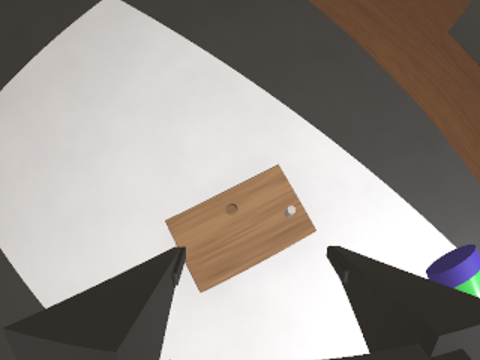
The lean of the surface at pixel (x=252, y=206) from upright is 90°.
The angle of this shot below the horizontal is 73°.
